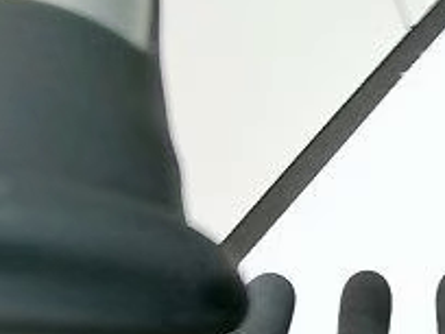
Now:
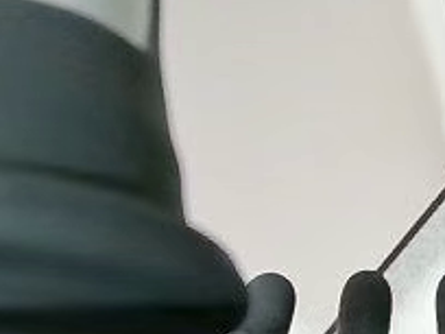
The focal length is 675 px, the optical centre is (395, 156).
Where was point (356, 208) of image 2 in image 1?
[273, 69]
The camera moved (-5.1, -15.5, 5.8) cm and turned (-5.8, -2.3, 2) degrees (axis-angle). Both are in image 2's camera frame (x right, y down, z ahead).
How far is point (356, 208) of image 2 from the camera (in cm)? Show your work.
Match in image 1: (273, 69)
Lens distortion: small
Without the rotation = (273, 69) rotated by (5.8, 2.3, -2) degrees = (295, 3)
Parallax in y = 3 − 208 = -205 px
Pixels from centre = 3 − 156 = -153 px
Depth = (focal length × move down − pixels from centre × move ahead) ÷ parallax = (675 × (-15.5) − (-153) × 5.8) ÷ (-205) = (-10462.5 − (-887.4)) ÷ (-205) = -9575.1 ÷ (-205) = 46.7 cm
